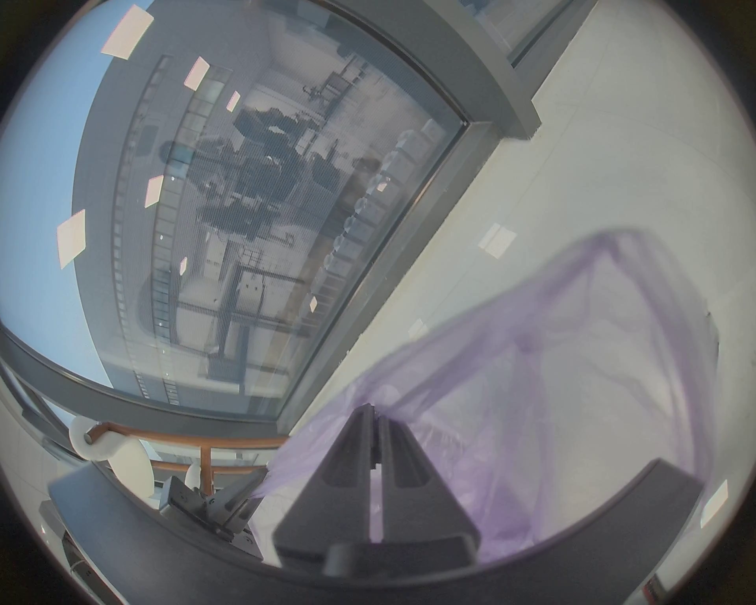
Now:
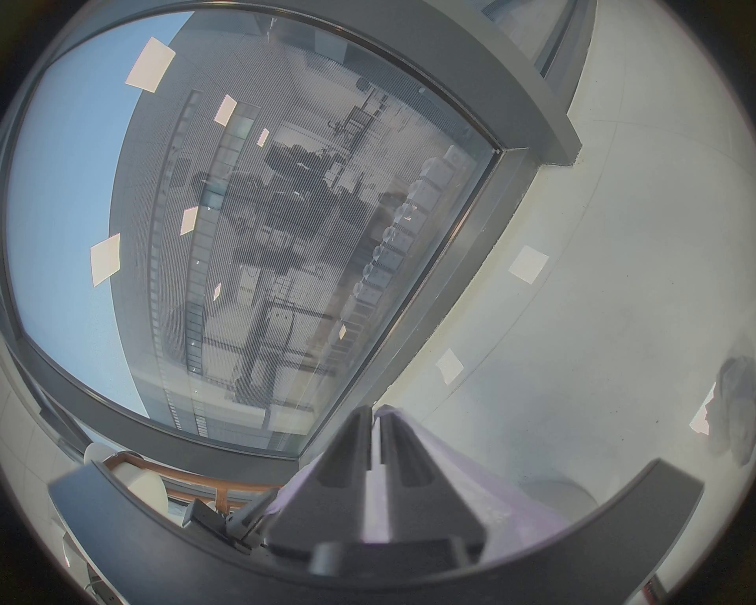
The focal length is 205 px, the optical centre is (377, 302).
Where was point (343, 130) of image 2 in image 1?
[318, 96]
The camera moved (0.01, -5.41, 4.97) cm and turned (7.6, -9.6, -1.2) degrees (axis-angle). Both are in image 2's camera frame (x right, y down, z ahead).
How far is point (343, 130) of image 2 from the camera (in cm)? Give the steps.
Same point in image 1: (318, 96)
Lens distortion: too large to triangulate
Depth ≈ 32.3 cm
